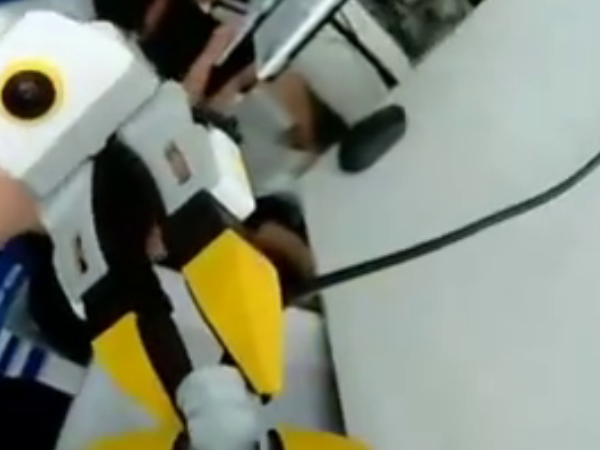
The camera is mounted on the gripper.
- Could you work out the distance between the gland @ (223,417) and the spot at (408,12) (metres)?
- ~2.775 m
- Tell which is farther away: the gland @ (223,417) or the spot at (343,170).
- The spot at (343,170)
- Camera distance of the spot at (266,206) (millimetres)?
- ~1008 mm
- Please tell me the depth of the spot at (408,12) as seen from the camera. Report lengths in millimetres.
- ~2502 mm
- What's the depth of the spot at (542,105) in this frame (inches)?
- ~14.6 in
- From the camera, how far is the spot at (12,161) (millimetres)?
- ~153 mm
